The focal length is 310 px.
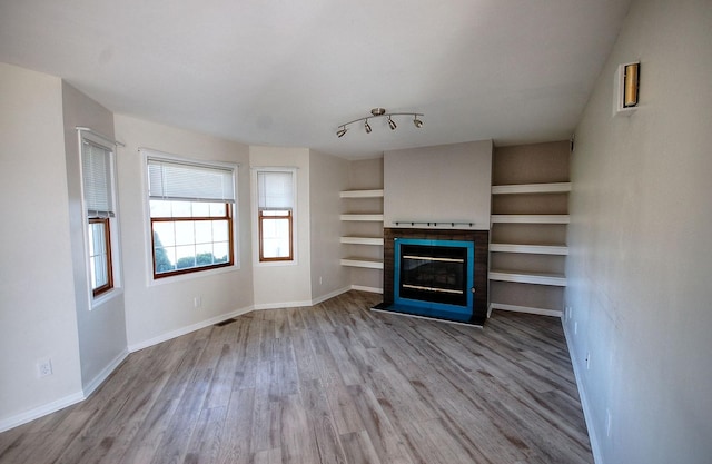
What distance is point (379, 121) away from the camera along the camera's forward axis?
354 centimetres

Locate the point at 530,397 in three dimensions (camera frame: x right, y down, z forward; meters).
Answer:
(1.46, 1.39, 2.59)

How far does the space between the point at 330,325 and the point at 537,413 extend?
2586 millimetres

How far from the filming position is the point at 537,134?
4.09 metres

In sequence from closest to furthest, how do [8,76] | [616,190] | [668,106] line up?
[668,106]
[616,190]
[8,76]

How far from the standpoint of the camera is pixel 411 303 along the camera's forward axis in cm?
504

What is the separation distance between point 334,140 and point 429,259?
2.32 m

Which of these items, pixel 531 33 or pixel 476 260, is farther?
pixel 476 260

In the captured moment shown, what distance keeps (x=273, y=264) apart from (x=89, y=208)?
253 centimetres

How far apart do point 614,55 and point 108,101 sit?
13.4 ft

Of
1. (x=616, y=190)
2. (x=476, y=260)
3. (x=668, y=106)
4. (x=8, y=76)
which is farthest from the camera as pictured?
(x=476, y=260)

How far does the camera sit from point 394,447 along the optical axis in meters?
2.05

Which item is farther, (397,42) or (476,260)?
(476,260)

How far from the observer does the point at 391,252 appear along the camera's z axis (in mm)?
5133

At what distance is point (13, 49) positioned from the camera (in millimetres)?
2023

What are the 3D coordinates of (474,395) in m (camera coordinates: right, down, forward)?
(1.01, 1.39, 2.63)

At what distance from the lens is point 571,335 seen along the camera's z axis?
3.33m

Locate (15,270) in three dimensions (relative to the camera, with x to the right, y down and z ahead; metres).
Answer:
(-2.52, 0.29, 2.29)

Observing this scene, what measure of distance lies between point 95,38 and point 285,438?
285 cm

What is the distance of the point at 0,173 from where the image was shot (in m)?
2.22

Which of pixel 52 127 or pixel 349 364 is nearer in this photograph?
pixel 52 127

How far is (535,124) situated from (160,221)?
15.3 feet

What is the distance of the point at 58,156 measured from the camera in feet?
8.03
